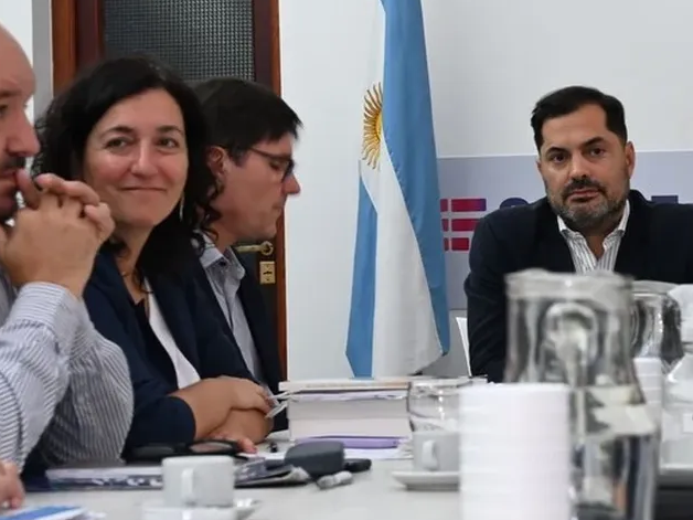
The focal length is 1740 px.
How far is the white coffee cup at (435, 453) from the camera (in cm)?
219.1
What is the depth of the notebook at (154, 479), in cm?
224.8
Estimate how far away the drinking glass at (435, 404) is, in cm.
243.2
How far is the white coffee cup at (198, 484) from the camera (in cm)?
171.3
